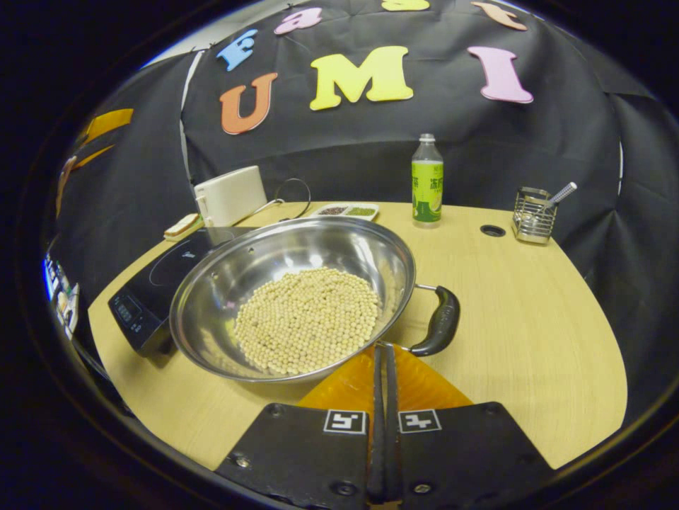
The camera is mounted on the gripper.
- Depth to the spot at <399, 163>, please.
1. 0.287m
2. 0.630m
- 2. 0.630m
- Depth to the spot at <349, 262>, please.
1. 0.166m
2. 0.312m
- 2. 0.312m
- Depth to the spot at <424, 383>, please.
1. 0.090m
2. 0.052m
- 1. 0.090m
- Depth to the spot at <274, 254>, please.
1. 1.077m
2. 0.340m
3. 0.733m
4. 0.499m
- 2. 0.340m
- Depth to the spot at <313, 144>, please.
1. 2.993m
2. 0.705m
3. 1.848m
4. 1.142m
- 2. 0.705m
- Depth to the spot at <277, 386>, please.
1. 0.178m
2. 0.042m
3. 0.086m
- 1. 0.178m
